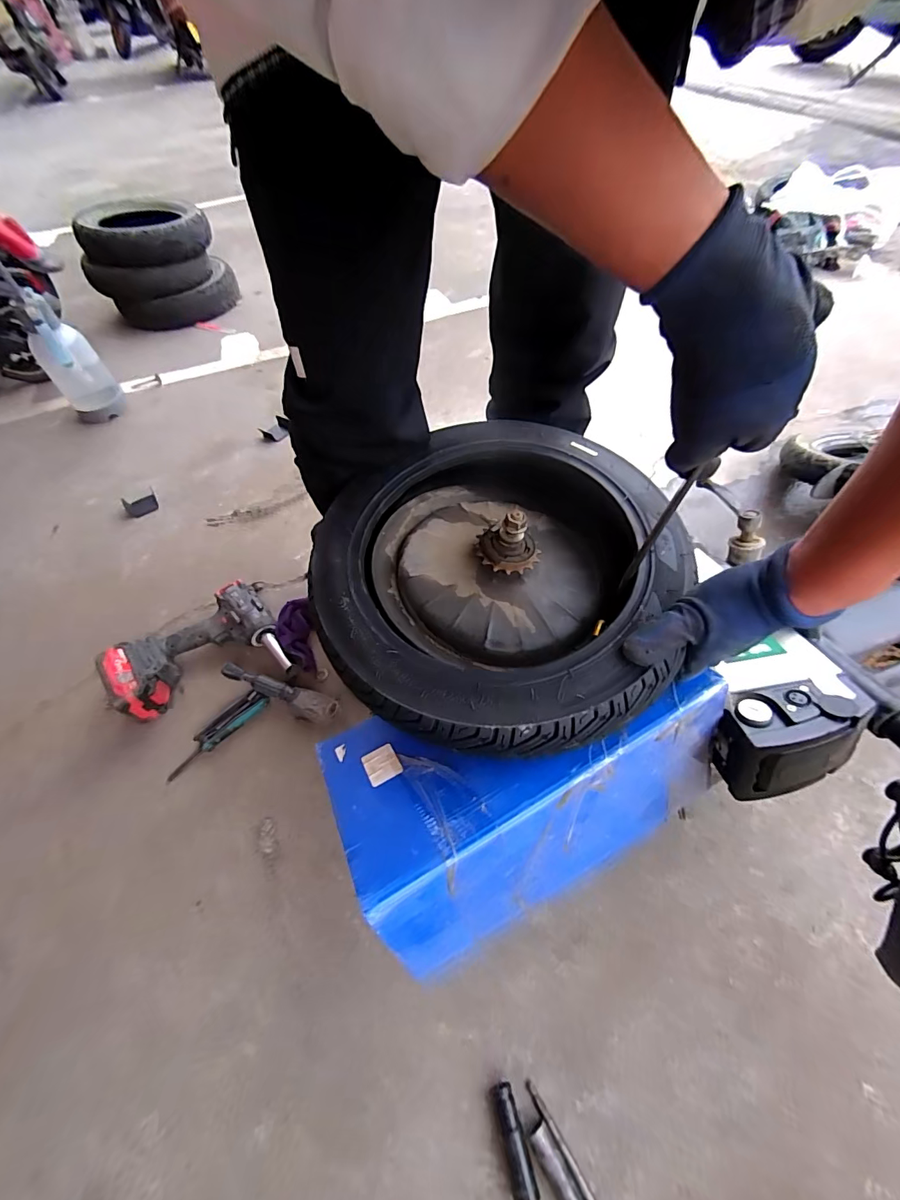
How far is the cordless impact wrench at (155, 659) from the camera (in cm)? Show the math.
Edges: (107, 696), (270, 611)
Actual size across the line of sight ≈ 30.4 cm
Apparent size = sqrt((270 - 107)^2 + (696 - 611)^2) = 184 px
Focal length ≈ 450 px
Depth = focal length * actual size / apparent size = 450 * 30.4 / 184 = 74.3 cm
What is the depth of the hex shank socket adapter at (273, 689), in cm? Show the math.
Edges: (222, 673), (336, 712)
Actual size across the line of sight ≈ 18.9 cm
Apparent size = sqrt((336 - 222)^2 + (712 - 673)^2) = 120 px
Depth = focal length * actual size / apparent size = 450 * 18.9 / 120 = 70.9 cm
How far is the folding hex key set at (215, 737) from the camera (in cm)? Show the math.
Edges: (166, 780), (268, 699)
Actual size across the line of sight ≈ 19.9 cm
Apparent size = sqrt((268 - 166)^2 + (780 - 699)^2) = 130 px
Depth = focal length * actual size / apparent size = 450 * 19.9 / 130 = 68.9 cm
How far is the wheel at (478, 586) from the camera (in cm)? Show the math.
Edges: (307, 582), (697, 582)
Actual size across the line of sight ≈ 36.7 cm
Apparent size = 697 - 307 = 390 px
Depth = focal length * actual size / apparent size = 450 * 36.7 / 390 = 42.3 cm
